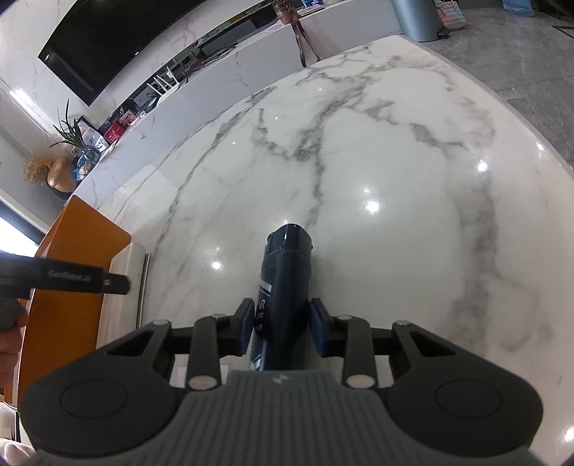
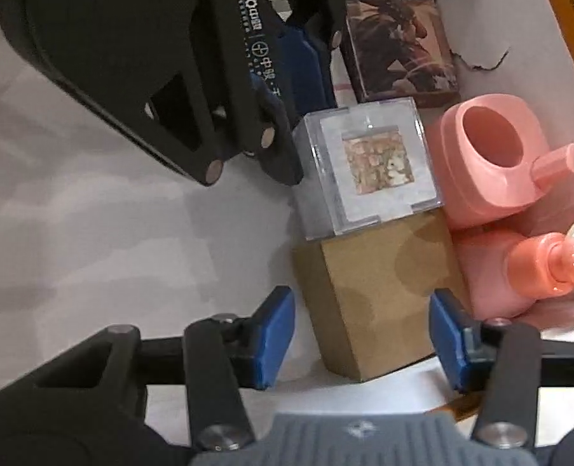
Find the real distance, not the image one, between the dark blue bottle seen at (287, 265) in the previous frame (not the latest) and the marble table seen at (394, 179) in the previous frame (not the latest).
roughly 11.3 cm

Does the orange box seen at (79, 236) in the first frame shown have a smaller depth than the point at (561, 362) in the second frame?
no

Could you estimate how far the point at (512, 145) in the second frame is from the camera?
roughly 21.7 cm

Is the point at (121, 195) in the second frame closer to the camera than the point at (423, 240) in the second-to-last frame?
no

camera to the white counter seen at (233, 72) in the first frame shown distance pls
roughly 127.7 cm

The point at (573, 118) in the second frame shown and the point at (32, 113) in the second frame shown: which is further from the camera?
the point at (32, 113) in the second frame shown

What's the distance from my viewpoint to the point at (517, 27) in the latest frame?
roughly 22.4 cm

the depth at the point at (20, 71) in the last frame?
roughly 24.0 cm

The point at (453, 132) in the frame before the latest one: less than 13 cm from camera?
no

